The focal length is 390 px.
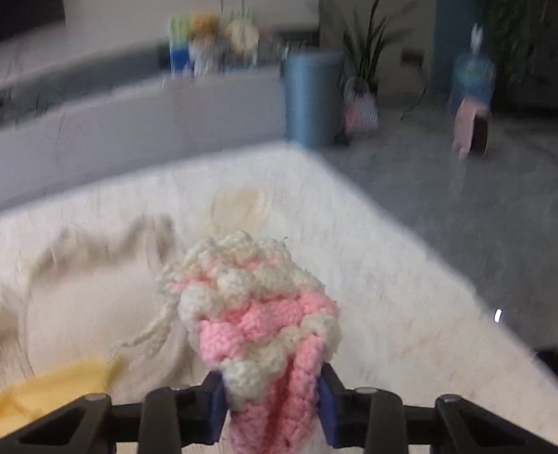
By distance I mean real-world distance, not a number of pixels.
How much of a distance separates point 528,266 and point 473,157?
0.732 meters

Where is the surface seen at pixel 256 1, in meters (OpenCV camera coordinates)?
(-0.098, -1.039, 1.551)

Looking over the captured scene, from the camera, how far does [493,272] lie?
34.24 inches

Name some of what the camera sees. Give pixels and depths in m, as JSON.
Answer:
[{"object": "pink-and-cream crocheted pouch", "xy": [265, 340], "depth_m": 0.115}]

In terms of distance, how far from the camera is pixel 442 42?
191.3cm

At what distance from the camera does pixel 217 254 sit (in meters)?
0.131

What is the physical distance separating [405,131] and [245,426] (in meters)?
1.787

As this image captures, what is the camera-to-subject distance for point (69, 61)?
4.559 ft

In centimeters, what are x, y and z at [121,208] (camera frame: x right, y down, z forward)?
(-16.5, -2.3, 38.4)

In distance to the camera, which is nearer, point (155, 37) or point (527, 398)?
point (527, 398)

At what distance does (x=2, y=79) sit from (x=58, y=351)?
1699 mm

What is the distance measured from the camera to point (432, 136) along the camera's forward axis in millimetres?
1671

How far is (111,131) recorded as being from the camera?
1.401 meters

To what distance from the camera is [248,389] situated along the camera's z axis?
103mm

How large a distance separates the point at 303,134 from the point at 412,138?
513 mm

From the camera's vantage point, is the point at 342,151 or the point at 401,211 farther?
the point at 342,151

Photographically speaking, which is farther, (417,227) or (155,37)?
(155,37)

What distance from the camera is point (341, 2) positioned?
5.466 feet
